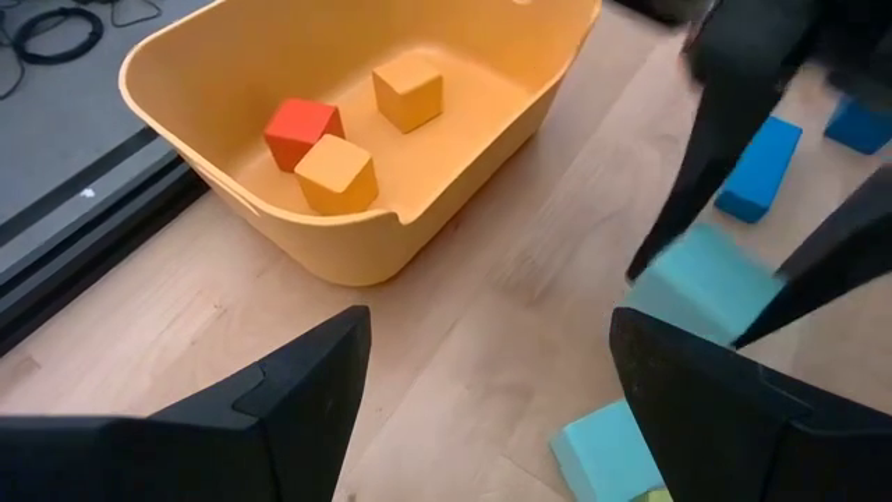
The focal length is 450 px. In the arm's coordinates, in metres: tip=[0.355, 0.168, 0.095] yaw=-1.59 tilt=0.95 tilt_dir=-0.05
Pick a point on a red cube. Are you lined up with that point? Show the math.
Red cube: at (301, 131)
Spot straight below the gripper: (465, 434)
Gap right in the picture ≈ -0.085 m
Gap up in the picture ≈ 0.139 m
Picture right, in the arm's axes = (cos(yaw), sin(yaw)) = (cos(-1.59), sin(-1.59)) = (-0.019, -1.000)
Picture up, in the arm's axes = (-sin(yaw), cos(yaw)) = (1.000, -0.019)
Move = gap right × picture right + gap up × picture up = -0.085 × (-0.019, -1.000) + 0.139 × (1.000, -0.019) = (0.141, 0.082) m
Target = tip + move = (0.355, 0.168) + (0.141, 0.082) = (0.496, 0.250) m
Distance to move = √(0.141² + 0.082²) = 0.163 m
Lined up (within 0.02 m)? 0.163 ≥ 0.02, so no
